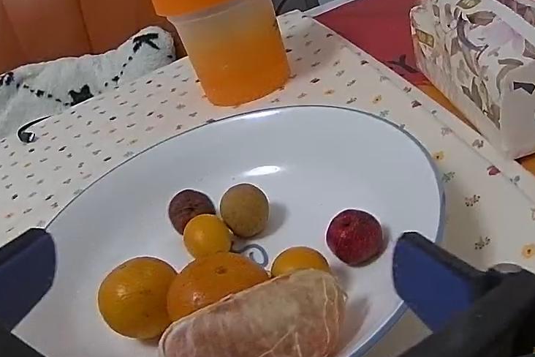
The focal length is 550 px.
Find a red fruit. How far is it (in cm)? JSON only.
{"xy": [353, 233], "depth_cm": 21.8}
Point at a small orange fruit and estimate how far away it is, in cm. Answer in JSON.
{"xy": [134, 292], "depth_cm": 21.4}
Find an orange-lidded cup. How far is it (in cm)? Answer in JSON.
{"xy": [215, 2], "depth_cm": 39.1}
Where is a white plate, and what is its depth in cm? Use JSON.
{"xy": [316, 161], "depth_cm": 28.5}
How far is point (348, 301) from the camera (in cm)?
20.6
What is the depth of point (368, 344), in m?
0.152
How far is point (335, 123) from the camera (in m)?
0.282
